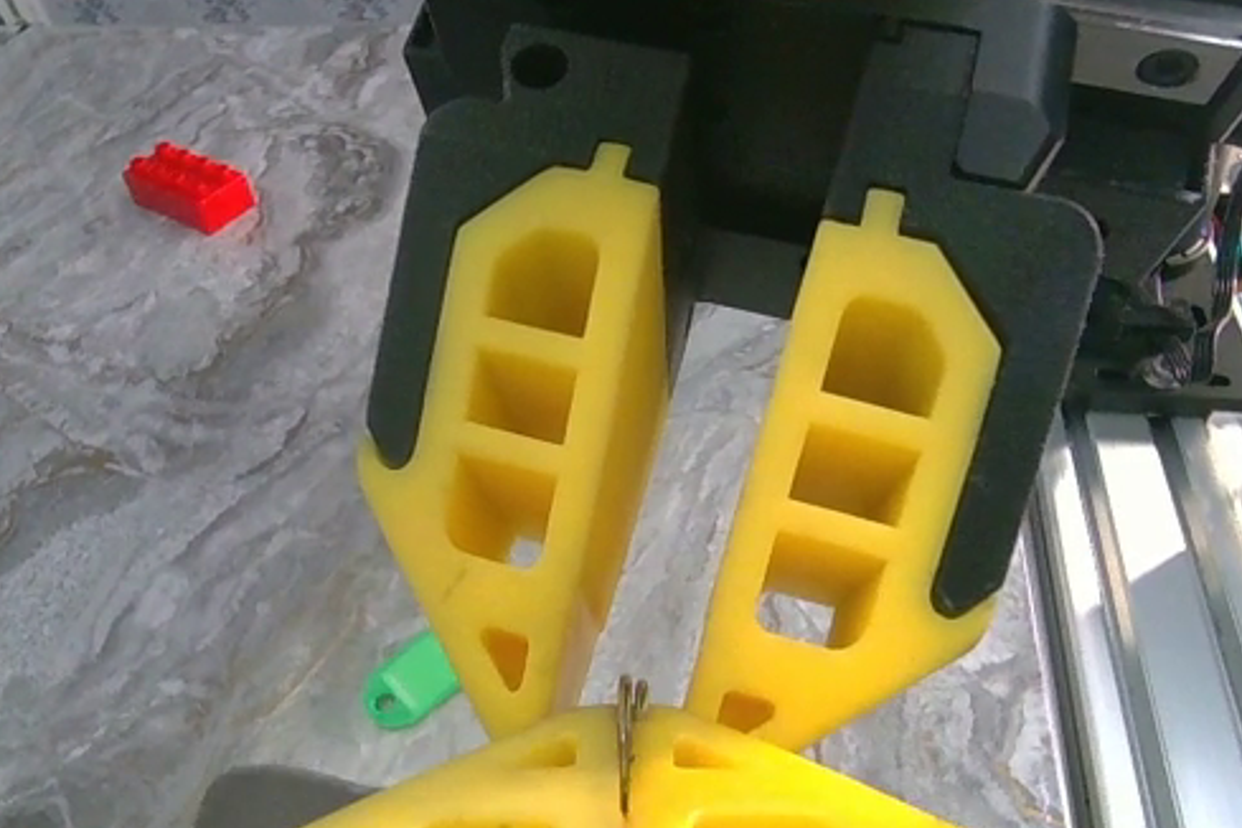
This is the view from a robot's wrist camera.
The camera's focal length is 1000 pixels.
estimated width of the red block (cm) ... 3.4
depth at the red block (cm) ... 49.8
3D dist the green-tagged key at (415, 681) to the red block at (176, 184) (cm) ... 31.5
lens-to-green-tagged key distance (cm) ... 30.4
